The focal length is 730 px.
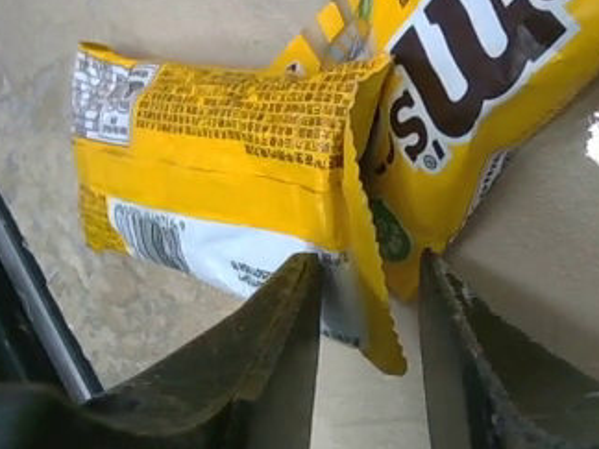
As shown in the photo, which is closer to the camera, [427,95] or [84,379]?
[427,95]

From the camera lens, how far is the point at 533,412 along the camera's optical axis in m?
0.07

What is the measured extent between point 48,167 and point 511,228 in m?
0.17

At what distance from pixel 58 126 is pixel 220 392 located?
0.20 meters

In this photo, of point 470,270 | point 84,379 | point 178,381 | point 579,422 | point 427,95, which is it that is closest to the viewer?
point 579,422

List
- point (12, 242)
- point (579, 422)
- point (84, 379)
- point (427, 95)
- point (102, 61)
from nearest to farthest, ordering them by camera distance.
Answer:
1. point (579, 422)
2. point (427, 95)
3. point (102, 61)
4. point (84, 379)
5. point (12, 242)

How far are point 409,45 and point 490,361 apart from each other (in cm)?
6.8

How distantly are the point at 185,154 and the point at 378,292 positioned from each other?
5.9 centimetres

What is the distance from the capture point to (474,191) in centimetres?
13.9

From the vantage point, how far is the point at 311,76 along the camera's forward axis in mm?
148

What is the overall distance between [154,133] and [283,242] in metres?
0.05

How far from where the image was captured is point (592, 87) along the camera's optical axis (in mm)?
131

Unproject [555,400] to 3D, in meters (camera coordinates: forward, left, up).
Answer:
(0.073, -0.026, -0.018)

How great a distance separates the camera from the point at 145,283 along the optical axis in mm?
233

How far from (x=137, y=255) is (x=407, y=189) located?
0.09 meters

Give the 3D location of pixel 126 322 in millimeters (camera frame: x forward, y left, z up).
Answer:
(242, 55, -31)

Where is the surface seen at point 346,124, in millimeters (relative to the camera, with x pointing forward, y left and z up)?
(136, -9, 19)

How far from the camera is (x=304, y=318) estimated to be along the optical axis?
0.12 m

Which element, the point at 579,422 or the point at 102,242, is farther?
the point at 102,242

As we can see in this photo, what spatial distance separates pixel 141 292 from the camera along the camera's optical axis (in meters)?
0.23

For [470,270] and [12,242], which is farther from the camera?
[12,242]

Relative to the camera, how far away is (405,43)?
0.440ft

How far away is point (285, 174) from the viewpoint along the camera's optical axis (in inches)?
5.80
